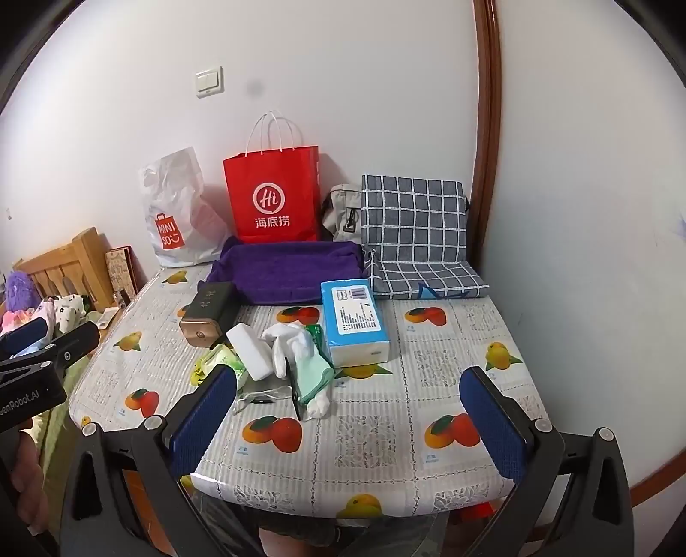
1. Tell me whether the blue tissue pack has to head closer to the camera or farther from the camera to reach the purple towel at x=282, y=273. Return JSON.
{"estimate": "farther"}
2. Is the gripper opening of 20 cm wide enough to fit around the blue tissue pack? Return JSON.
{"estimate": true}
